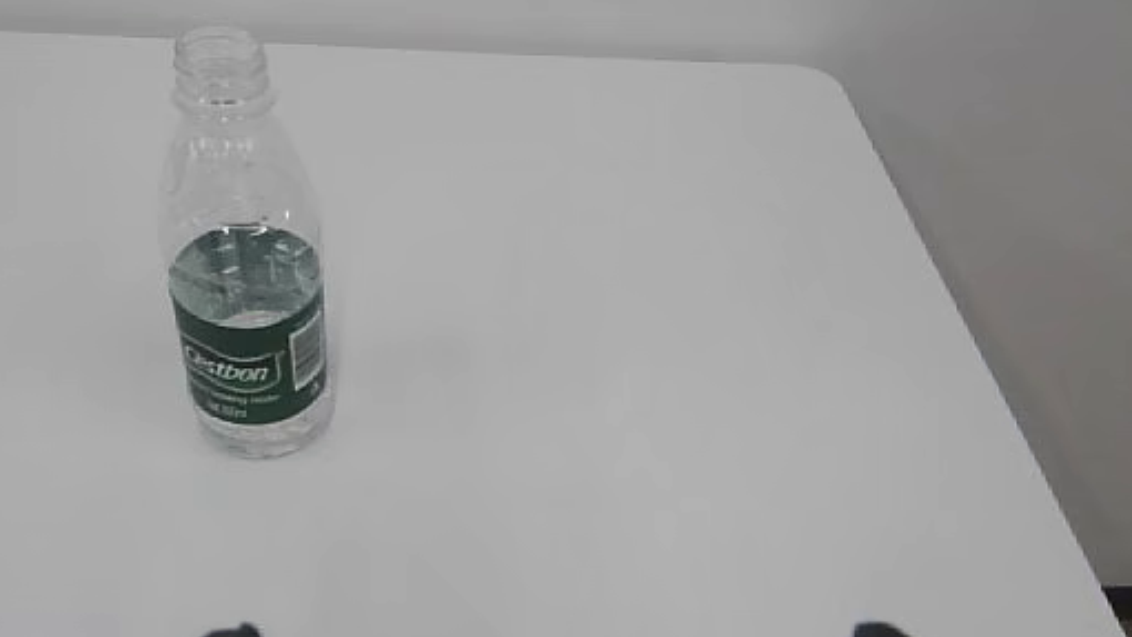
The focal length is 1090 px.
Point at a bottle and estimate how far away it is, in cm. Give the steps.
Pixel: (240, 225)
Endpoints: (216, 26), (265, 456)
Size in the image = √((265 - 216)² + (456 - 26)²) = 433 px
Physical size ≈ 16.1 cm
Depth = focal length × physical size / size in the image = 1090 × 16.1 / 433 = 40.5 cm
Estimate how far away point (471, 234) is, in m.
0.563
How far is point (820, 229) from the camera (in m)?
0.601
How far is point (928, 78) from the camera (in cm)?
75.1
